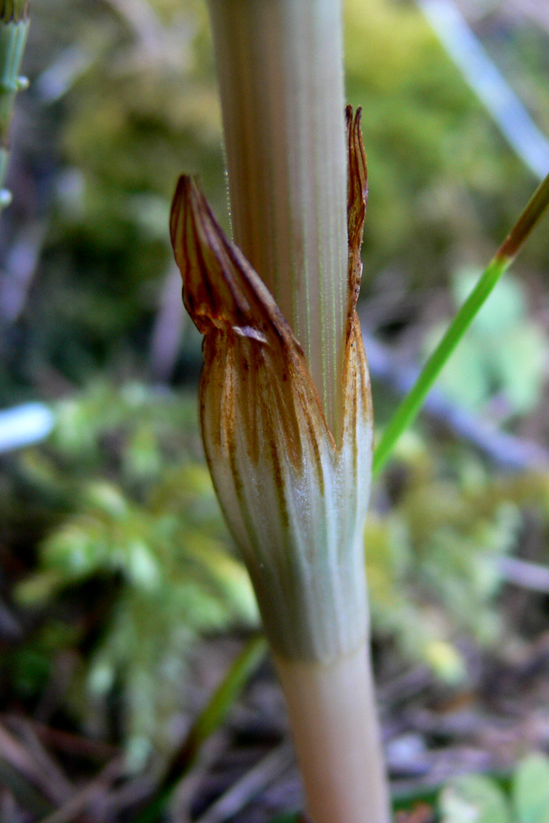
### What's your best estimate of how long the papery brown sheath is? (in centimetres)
1.7 cm

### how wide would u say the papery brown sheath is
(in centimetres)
0.6 cm

